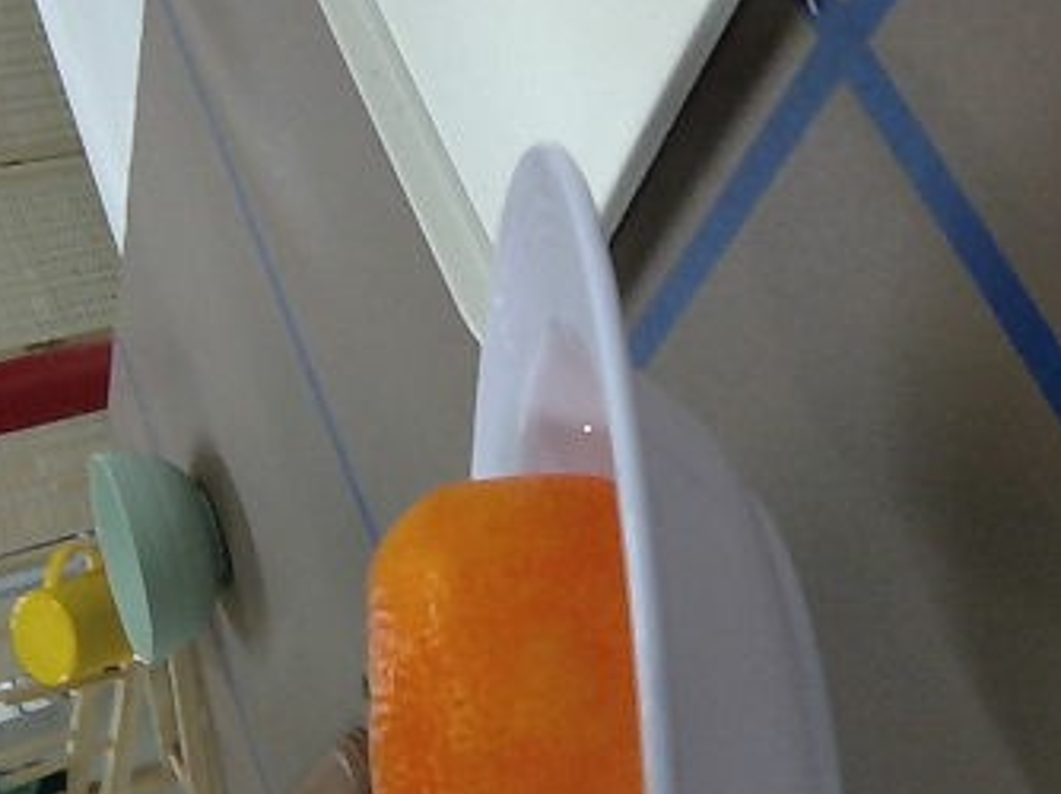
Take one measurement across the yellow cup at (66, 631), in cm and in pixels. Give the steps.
Actual span: about 8.1 cm
Edges: (45, 566), (83, 681)
Span in pixels = sqrt((83 - 45)^2 + (681 - 566)^2) = 121 px
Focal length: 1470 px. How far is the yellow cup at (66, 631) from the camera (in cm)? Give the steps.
Distance = focal length * actual span / span in pixels = 1470 * 8.1 / 121 = 98.4 cm
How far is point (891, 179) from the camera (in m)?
0.28
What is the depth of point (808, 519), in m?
0.33
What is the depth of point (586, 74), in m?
0.37
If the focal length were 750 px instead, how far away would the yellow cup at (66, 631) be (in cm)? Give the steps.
Distance = focal length * actual span / span in pixels = 750 * 8.1 / 121 = 50.2 cm
